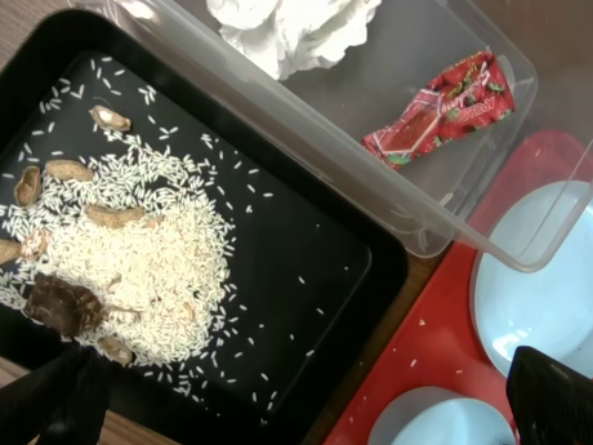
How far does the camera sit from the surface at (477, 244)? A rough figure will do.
0.23 meters

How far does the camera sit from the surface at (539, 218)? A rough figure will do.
0.26 meters

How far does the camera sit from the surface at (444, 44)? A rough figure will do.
0.33 meters

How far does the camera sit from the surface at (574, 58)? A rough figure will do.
0.30 meters

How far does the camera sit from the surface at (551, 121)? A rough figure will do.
0.30 meters

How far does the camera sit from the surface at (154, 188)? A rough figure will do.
0.28 meters

